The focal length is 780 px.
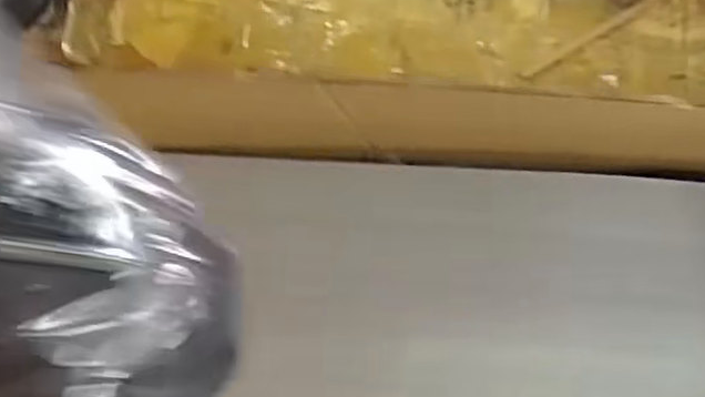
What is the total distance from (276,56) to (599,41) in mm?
282

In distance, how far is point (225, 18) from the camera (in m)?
0.715

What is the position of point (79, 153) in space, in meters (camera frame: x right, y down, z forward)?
(-0.108, -0.018, 0.346)

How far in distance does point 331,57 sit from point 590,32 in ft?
0.745

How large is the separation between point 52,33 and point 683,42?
544 millimetres

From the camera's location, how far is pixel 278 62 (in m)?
0.706

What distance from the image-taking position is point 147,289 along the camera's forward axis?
0.353m

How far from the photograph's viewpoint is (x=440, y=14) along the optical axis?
686 mm

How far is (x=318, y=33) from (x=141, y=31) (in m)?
0.153

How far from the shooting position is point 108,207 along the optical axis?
13.69 inches

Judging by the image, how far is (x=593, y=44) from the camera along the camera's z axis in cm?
65.3

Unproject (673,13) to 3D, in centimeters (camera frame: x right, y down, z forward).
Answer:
(27.9, -16.2, 64.4)

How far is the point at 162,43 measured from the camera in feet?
2.372

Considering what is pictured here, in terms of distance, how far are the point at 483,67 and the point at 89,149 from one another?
0.395 m

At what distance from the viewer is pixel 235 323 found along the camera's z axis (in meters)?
0.381

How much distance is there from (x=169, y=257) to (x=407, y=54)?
0.383m

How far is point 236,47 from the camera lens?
27.96 inches

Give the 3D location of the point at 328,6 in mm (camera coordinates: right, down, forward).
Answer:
(-17, -169, 706)
